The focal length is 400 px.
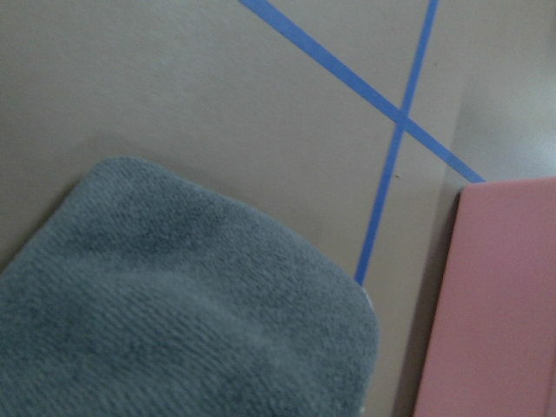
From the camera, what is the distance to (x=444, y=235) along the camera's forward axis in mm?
320

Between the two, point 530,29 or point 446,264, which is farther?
point 530,29

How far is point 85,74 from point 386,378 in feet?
0.853

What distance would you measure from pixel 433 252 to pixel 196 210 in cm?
21.6

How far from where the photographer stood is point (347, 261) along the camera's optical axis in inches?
9.94

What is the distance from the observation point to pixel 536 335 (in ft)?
0.826

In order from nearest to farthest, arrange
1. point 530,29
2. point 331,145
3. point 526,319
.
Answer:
1. point 331,145
2. point 526,319
3. point 530,29

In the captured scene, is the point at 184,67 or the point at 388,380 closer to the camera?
the point at 184,67

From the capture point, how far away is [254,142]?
20.5 centimetres

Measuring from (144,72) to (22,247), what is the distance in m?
0.083

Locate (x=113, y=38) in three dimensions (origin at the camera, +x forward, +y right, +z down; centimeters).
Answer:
(16.1, -6.6, -6.7)

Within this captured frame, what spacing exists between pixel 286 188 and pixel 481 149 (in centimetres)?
22.2

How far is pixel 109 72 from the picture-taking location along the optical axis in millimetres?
160

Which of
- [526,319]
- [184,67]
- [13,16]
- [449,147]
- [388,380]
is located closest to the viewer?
[13,16]

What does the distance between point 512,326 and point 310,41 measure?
0.731 ft

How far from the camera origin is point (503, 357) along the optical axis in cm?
26.2

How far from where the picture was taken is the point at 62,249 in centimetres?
14.3

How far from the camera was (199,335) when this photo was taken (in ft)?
0.443

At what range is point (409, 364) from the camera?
298mm

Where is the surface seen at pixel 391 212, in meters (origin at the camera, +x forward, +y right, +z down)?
(0.277, 0.077, 0.004)

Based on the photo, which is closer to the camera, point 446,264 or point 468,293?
point 468,293

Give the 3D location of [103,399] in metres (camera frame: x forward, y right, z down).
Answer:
(0.123, -0.054, 0.059)

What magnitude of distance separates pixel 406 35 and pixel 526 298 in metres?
0.195
